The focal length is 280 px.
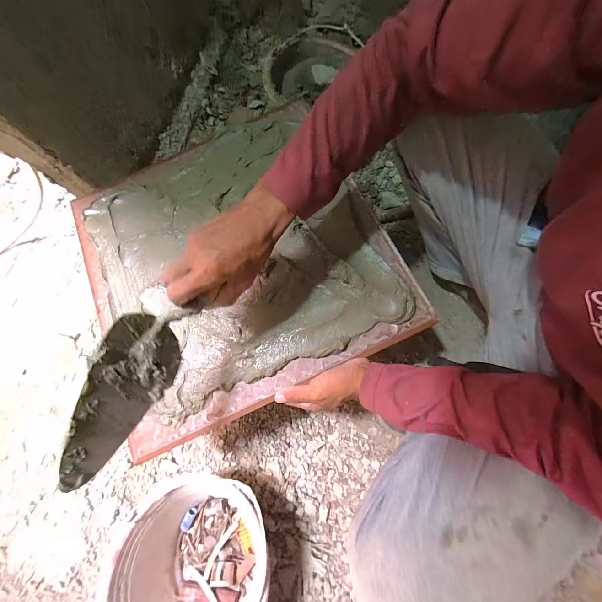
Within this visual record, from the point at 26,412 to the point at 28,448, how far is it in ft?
0.254

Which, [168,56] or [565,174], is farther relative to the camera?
[168,56]

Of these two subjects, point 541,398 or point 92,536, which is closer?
point 541,398

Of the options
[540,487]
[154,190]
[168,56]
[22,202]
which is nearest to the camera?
[540,487]

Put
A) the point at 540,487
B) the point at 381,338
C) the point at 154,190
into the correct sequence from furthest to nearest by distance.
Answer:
the point at 154,190
the point at 381,338
the point at 540,487

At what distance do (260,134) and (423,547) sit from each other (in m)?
0.627

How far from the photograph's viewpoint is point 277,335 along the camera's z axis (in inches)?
16.94

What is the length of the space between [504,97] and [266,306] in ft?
1.182

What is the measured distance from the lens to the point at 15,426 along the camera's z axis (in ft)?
2.067

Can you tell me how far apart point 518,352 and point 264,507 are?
20.73 inches

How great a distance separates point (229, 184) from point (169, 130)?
397 mm

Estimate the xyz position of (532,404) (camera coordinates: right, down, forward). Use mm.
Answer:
(242, 108, 295)

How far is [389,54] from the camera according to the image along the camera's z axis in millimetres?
268

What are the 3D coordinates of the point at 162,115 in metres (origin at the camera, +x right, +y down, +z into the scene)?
(-0.357, -0.479, 0.727)

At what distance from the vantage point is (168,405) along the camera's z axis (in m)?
0.421

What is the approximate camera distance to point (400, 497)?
28.1cm

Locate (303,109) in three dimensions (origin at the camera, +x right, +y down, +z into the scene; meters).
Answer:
(0.005, -0.374, 0.552)

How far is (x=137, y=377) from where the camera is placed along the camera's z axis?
28.3cm

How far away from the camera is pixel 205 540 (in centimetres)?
52.7

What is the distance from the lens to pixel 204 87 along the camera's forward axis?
0.809 metres

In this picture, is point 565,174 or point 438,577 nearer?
point 438,577

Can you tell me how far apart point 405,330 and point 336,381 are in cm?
13.1

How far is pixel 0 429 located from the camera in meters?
0.631
